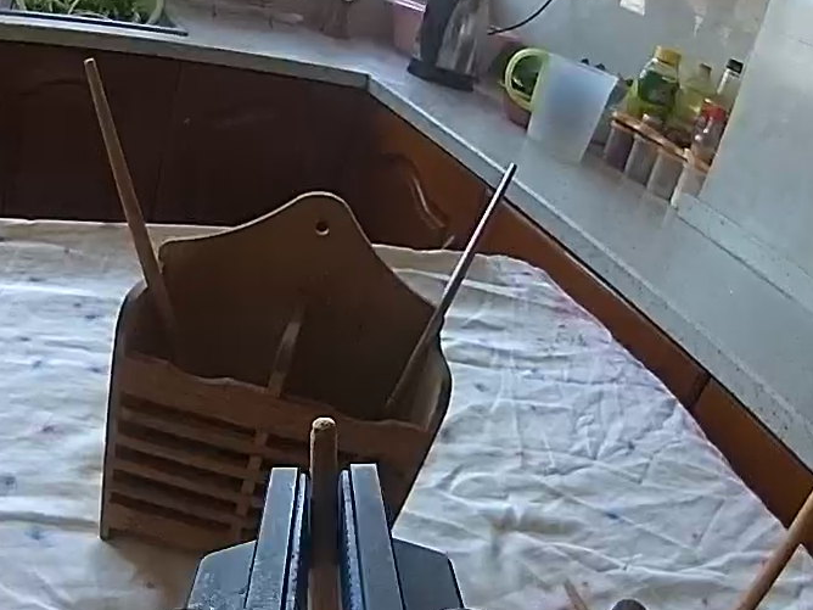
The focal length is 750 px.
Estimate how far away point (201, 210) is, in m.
1.44
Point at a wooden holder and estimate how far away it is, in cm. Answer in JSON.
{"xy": [286, 302], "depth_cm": 36.7}
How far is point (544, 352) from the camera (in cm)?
67.5
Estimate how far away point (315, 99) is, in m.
1.39
